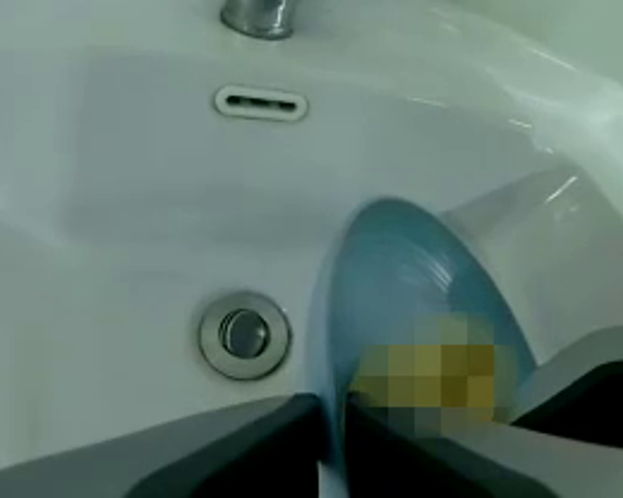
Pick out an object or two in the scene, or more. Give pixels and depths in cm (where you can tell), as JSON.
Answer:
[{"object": "drain", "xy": [243, 333], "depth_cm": 24.6}, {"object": "blue plate", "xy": [415, 319]}]

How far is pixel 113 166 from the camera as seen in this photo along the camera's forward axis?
20.2 cm

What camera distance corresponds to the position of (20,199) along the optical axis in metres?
0.20

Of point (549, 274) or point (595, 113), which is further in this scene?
point (595, 113)

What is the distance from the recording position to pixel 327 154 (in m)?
0.23

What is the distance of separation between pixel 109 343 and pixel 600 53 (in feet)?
2.48

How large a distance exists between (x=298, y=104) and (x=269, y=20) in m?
0.06

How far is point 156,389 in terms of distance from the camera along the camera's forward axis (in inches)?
8.45

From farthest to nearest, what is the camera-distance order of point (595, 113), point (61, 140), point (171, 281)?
point (595, 113) > point (171, 281) > point (61, 140)

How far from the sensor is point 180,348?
230 millimetres

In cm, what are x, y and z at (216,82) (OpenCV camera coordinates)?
(-5.3, -9.1, 18.4)

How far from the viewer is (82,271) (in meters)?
0.23

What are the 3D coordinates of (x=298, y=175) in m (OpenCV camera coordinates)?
(-0.009, -0.049, 0.239)

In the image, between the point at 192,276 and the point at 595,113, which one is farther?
the point at 595,113

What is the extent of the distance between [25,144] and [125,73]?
77 millimetres

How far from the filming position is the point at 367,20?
24.2 cm

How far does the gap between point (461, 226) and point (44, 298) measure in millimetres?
339

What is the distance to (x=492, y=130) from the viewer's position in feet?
0.82
